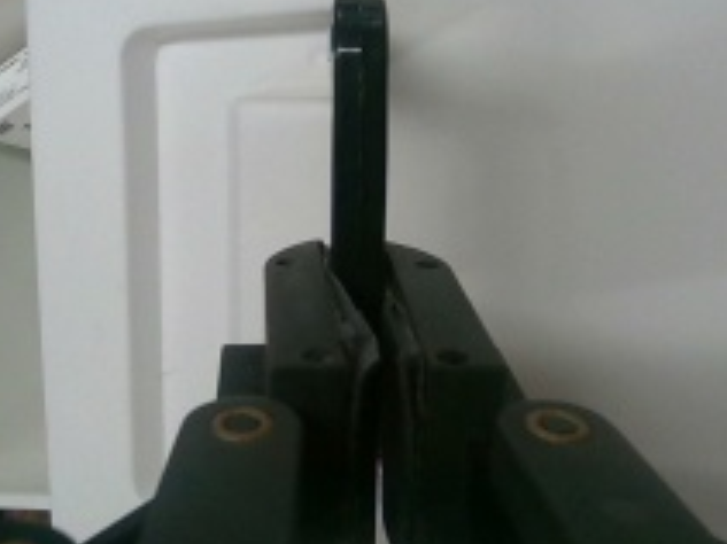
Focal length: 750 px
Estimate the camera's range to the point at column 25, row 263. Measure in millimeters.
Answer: 409
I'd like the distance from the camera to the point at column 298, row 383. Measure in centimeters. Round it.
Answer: 8
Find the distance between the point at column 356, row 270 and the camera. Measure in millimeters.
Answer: 102
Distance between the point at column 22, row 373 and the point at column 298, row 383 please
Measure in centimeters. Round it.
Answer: 36
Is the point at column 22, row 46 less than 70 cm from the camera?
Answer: yes
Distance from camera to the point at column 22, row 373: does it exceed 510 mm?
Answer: no
